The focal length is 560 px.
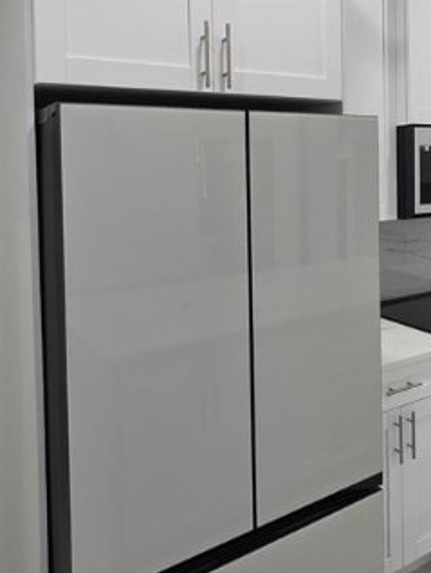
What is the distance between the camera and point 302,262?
1587 mm

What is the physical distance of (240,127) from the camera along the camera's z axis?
1.40 m

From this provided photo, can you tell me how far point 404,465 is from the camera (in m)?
2.28

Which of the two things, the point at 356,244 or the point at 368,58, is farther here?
the point at 368,58

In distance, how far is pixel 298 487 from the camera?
1.73 meters

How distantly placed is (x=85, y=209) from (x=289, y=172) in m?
0.55

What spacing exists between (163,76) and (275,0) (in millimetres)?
429

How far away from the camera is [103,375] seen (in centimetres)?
138

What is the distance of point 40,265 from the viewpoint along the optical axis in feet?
4.75

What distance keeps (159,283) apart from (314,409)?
0.63 metres

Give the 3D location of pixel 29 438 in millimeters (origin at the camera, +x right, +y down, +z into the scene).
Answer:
(-457, 357, 1611)

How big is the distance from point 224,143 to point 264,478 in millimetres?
906

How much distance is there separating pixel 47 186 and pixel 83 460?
62 cm

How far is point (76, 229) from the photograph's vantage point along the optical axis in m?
1.29

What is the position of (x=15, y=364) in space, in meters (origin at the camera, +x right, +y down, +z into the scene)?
(-0.56, 0.20, 1.78)

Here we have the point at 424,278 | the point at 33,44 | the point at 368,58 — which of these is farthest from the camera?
the point at 424,278

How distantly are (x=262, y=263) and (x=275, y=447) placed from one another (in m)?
0.51

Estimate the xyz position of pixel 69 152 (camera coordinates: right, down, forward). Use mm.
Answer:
(-316, -305, 1246)

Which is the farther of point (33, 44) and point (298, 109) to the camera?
point (298, 109)

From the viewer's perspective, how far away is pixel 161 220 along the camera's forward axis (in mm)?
1367

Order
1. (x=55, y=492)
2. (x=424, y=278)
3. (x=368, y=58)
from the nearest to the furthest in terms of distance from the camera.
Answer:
(x=55, y=492)
(x=368, y=58)
(x=424, y=278)

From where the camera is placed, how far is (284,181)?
150cm

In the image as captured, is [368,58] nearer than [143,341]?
No
